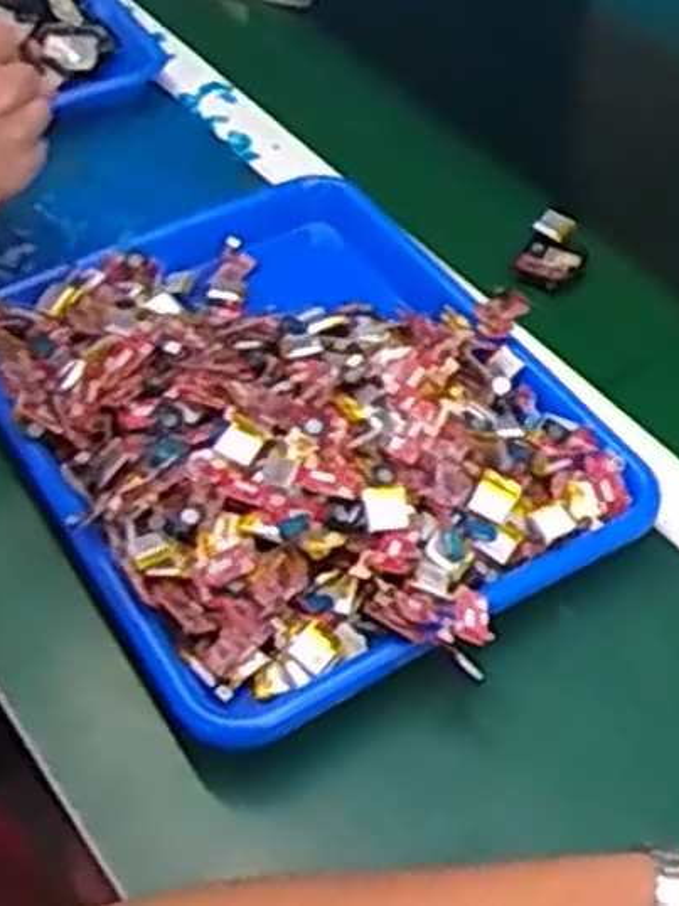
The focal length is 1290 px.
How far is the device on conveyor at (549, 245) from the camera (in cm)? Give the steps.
Opposite edges: (572, 217), (537, 288)
Real size: about 4.9 cm
Apparent size = sqrt((572 - 537)^2 + (288 - 217)^2) = 79 px
Distance from the camera = focal length * real size / apparent size = 1290 * 4.9 / 79 = 80.0 cm
